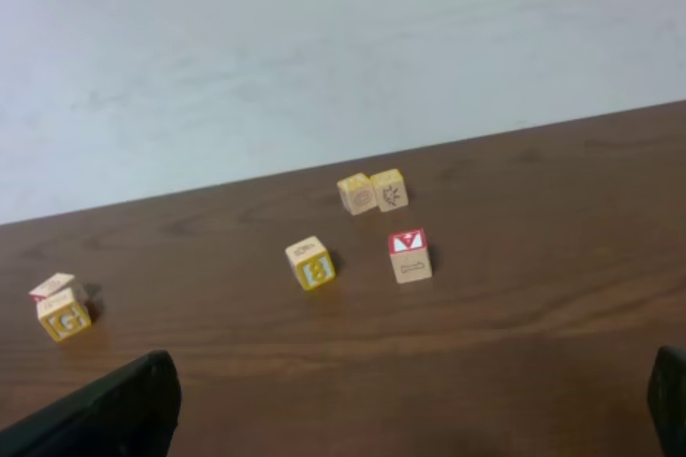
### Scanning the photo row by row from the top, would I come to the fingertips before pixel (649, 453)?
Yes

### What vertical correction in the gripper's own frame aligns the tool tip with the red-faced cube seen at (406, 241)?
105mm down

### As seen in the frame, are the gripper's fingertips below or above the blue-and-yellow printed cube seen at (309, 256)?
Below

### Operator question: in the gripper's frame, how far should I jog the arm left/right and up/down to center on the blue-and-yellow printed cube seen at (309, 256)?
80mm left / 123mm down

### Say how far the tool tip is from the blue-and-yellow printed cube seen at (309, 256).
About 310mm

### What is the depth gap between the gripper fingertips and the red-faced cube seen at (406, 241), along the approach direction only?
About 265mm

